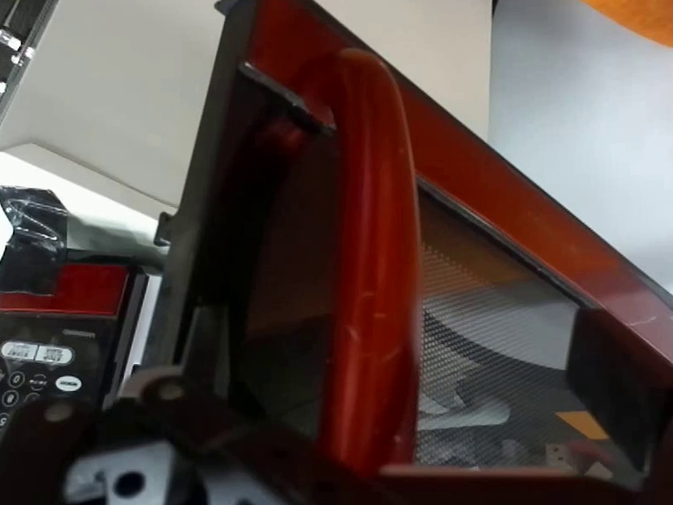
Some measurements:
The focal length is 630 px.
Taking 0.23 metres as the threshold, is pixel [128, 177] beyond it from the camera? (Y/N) Y
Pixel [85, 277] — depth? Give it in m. 0.480 metres
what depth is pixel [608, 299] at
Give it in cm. 40.1 centimetres
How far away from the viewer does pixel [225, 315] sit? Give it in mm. 147 millimetres
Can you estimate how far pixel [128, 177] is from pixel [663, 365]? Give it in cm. 38.6 centimetres
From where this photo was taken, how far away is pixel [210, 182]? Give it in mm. 195 millimetres
